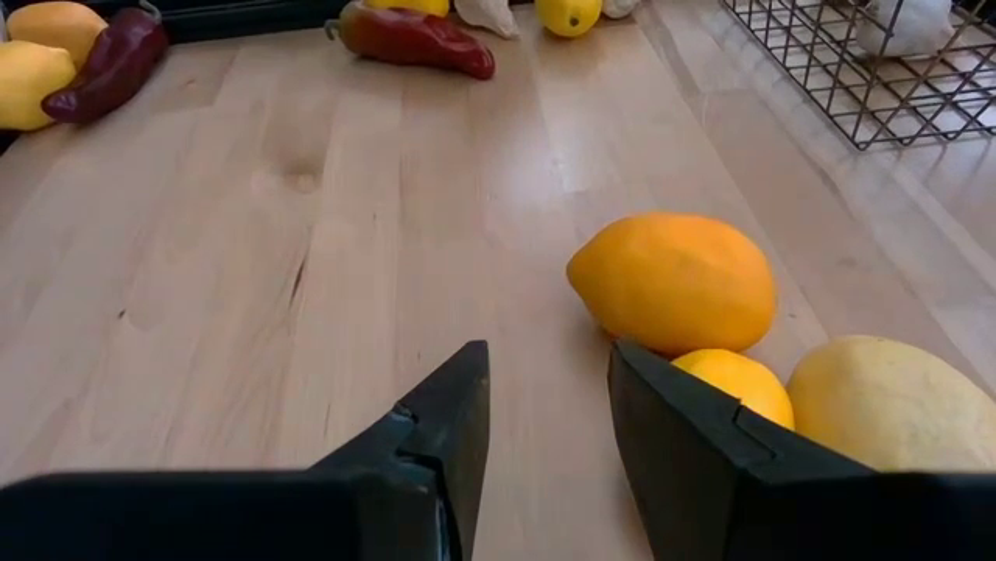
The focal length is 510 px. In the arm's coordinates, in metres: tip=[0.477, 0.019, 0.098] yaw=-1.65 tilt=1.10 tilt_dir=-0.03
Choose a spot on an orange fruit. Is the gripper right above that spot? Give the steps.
Orange fruit: pixel (673, 281)
Going straight down, the gripper lands at: (547, 510)
Error right in the image ≈ 0.049 m
Error up in the image ≈ 0.063 m
Image right, in the arm's axes = (cos(yaw), sin(yaw)) = (cos(-1.65), sin(-1.65)) = (-0.079, -0.997)
Image up, in the arm's axes = (-sin(yaw), cos(yaw)) = (0.997, -0.079)
Move = error right × image right + error up × image up = 0.049 × (-0.079, -0.997) + 0.063 × (0.997, -0.079) = (0.059, -0.054) m
New position = tip + move = (0.477, 0.019) + (0.059, -0.054) = (0.536, -0.035) m
Distance to move = √(0.059² + (-0.054)²) = 0.080 m
Lined up (within 0.02 m)? 0.080 ≥ 0.02, so no
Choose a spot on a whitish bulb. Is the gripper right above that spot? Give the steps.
Whitish bulb: pixel (906, 24)
Going straight down, the gripper lands at: (547, 510)
Error right in the image ≈ 0.248 m
Error up in the image ≈ 0.280 m
Image right, in the arm's axes = (cos(yaw), sin(yaw)) = (cos(-1.65), sin(-1.65)) = (-0.079, -0.997)
Image up, in the arm's axes = (-sin(yaw), cos(yaw)) = (0.997, -0.079)
Move = error right × image right + error up × image up = 0.248 × (-0.079, -0.997) + 0.280 × (0.997, -0.079) = (0.260, -0.269) m
New position = tip + move = (0.477, 0.019) + (0.260, -0.269) = (0.737, -0.250) m
Distance to move = √(0.260² + (-0.269)²) = 0.374 m
Lined up (within 0.02 m)? 0.374 ≥ 0.02, so no
